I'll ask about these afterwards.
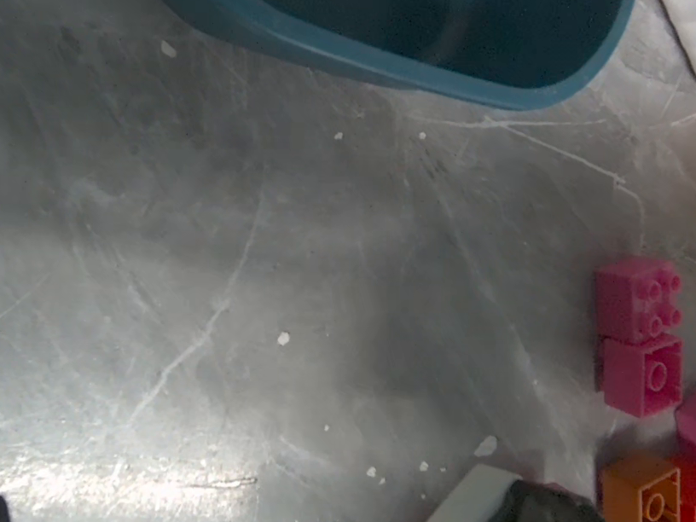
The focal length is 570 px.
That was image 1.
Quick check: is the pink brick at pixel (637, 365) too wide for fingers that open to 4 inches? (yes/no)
No.
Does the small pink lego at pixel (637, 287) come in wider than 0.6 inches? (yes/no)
Yes.
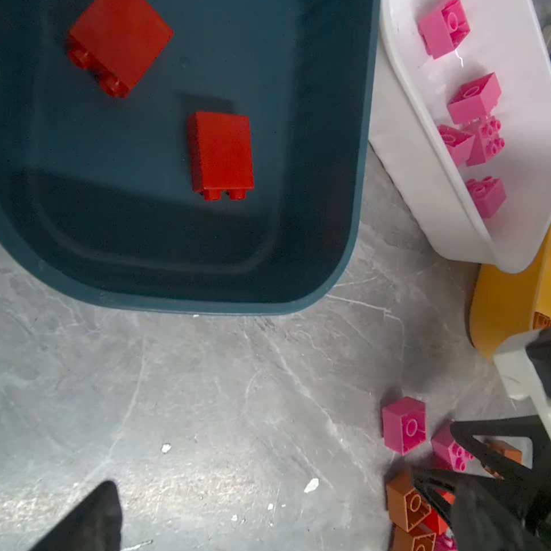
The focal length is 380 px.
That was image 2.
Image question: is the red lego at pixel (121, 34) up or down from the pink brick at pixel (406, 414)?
Up.
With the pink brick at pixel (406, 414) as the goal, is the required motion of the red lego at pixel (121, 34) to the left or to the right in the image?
Right.
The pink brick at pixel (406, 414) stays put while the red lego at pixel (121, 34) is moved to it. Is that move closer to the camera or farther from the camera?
Farther.
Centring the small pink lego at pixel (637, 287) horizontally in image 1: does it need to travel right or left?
Left.
